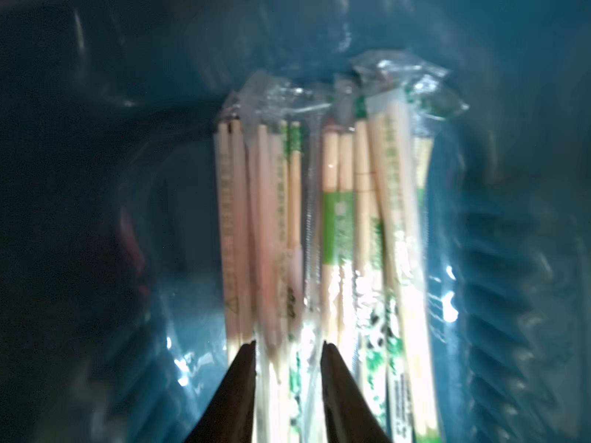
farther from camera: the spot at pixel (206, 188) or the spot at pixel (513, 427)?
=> the spot at pixel (513, 427)
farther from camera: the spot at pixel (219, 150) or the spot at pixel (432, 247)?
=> the spot at pixel (432, 247)
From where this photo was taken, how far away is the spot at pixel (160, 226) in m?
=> about 0.099 meters
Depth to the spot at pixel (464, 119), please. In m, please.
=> about 0.087 meters
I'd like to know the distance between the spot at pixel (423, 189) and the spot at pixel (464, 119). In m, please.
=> about 0.026 meters
